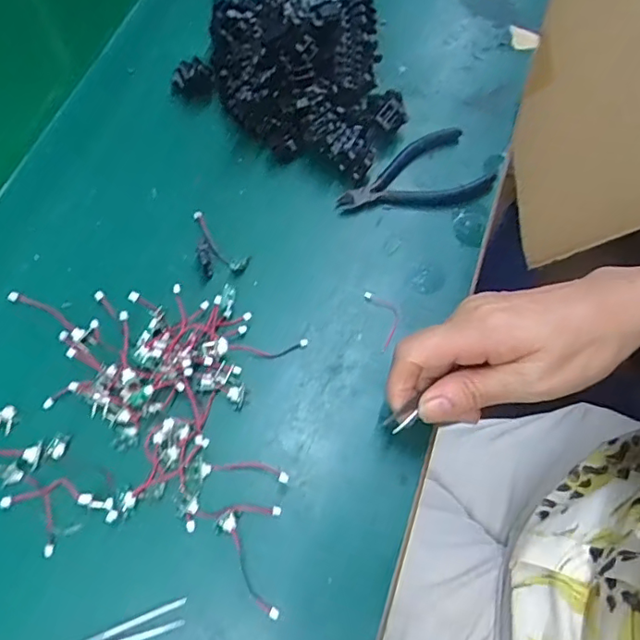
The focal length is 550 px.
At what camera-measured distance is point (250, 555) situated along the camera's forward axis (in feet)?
1.020

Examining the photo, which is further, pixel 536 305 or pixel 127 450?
pixel 127 450

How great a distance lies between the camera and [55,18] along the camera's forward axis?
1.278 m

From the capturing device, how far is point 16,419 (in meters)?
0.339

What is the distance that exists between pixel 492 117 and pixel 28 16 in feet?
4.150

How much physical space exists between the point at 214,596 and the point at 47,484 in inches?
4.60

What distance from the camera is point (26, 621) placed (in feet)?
0.974

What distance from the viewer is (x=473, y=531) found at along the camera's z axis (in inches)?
19.49

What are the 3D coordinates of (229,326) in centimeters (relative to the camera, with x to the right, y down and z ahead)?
(-5.9, 0.5, 36.4)

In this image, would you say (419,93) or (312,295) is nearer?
(312,295)

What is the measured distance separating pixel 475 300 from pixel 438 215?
0.465ft

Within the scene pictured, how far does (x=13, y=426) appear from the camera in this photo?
33.6 centimetres

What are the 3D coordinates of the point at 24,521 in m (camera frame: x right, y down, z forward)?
(-0.168, 0.114, 0.315)

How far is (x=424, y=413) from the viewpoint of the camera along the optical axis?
0.300 m

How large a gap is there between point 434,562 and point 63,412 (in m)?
0.312

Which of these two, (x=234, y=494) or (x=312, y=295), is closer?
(x=234, y=494)

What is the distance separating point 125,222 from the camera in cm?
40.6

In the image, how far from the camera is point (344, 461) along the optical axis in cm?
33.8

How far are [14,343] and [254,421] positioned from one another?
165mm

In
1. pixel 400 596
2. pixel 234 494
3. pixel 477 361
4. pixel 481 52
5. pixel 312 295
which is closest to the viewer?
pixel 477 361

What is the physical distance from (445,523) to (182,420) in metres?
0.270

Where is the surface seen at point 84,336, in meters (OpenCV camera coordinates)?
(-0.153, 0.011, 0.361)

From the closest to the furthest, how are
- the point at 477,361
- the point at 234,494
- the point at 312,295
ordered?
the point at 477,361
the point at 234,494
the point at 312,295
